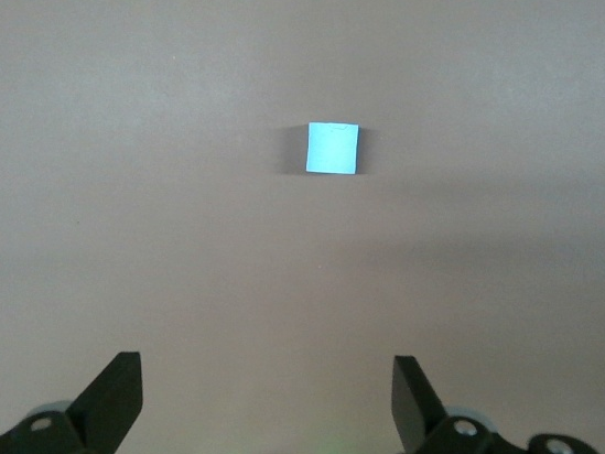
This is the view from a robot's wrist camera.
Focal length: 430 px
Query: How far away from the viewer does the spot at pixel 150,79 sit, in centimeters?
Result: 56.5 cm
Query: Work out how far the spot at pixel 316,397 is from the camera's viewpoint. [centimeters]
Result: 65.3 cm
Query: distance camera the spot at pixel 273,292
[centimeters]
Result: 62.2 cm
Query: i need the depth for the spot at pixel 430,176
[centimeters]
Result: 58.6 cm
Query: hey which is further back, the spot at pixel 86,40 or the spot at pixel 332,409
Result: The spot at pixel 332,409
